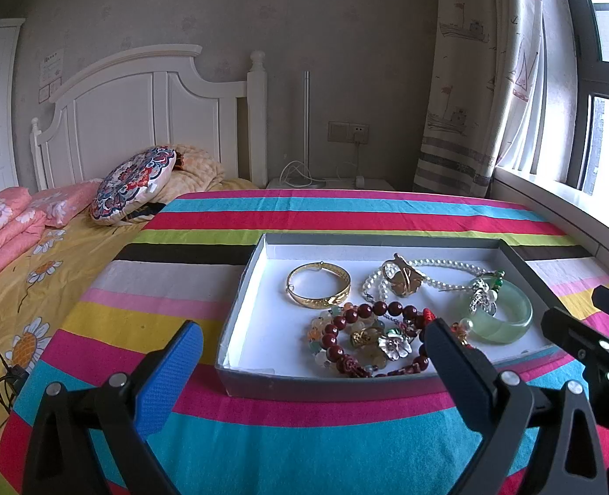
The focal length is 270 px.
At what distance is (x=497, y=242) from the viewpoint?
277 mm

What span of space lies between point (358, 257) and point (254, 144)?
93.1 cm

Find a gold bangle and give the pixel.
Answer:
[324, 300]

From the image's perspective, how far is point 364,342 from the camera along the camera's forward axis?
0.600 feet

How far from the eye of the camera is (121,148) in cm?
103.9

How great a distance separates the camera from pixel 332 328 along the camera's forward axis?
0.616 feet

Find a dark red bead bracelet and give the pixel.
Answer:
(359, 314)

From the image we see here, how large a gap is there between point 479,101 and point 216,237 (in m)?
0.879

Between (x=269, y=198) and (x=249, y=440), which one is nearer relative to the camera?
(x=249, y=440)

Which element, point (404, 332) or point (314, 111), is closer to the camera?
point (404, 332)

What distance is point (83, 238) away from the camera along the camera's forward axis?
0.696 metres

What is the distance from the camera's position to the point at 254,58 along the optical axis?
2.920 ft

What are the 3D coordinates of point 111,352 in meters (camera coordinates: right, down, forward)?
(-0.163, 0.087, 0.171)

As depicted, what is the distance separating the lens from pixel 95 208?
71.5cm

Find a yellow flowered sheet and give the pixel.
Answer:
(30, 292)

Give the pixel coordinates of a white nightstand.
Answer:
[329, 183]

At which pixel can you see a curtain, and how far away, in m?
(478, 90), 0.641 m

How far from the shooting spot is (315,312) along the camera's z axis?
8.81 inches

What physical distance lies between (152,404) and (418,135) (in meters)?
1.264

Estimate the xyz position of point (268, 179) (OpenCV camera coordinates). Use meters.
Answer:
(-0.157, -0.296, 1.156)

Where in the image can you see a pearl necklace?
(447, 263)

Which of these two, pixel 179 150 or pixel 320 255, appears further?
pixel 179 150

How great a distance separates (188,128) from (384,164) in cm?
88.2
